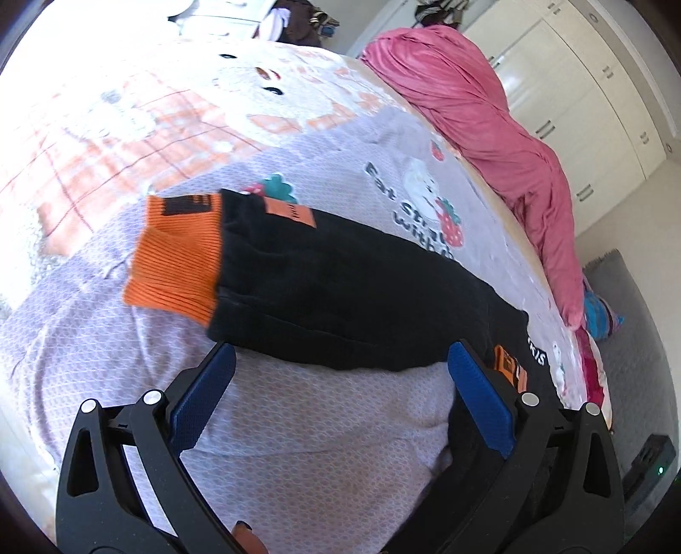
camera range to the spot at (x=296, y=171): 21.6 cm.
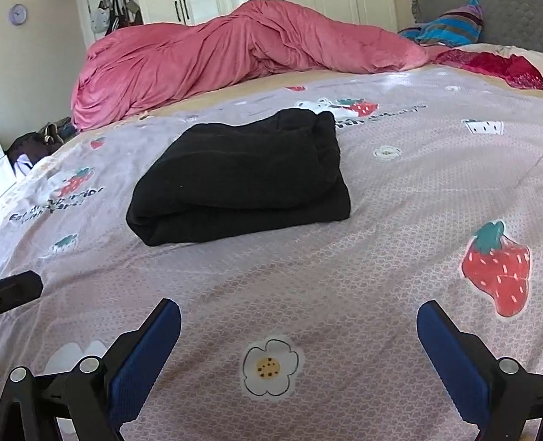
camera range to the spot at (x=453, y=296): 13.5 cm.
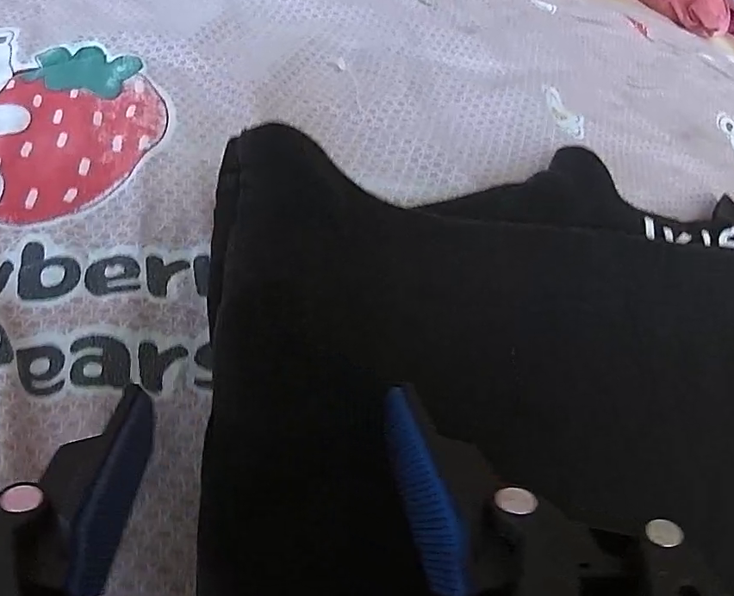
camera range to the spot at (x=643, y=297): 18.7 cm.
